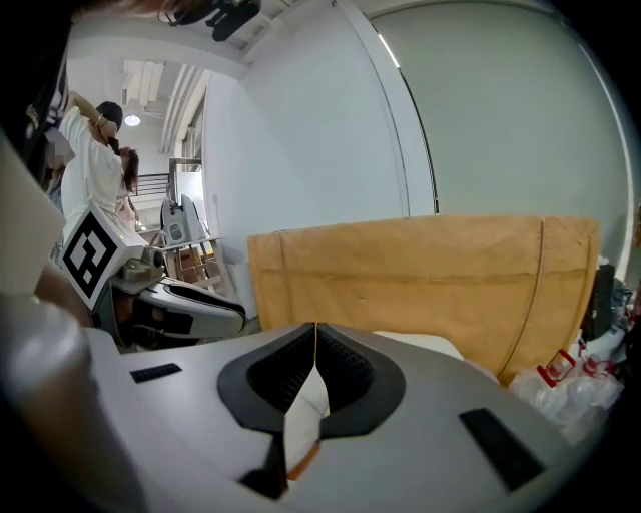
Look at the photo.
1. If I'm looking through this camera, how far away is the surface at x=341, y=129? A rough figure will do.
about 0.59 m
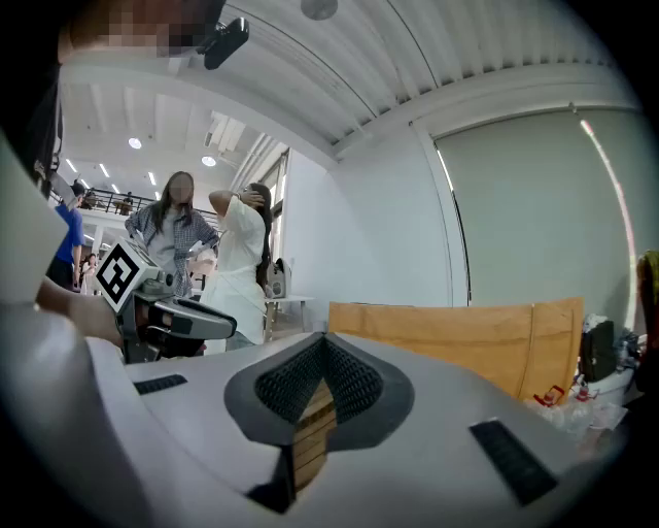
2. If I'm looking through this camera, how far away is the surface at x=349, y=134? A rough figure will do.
about 1.48 m
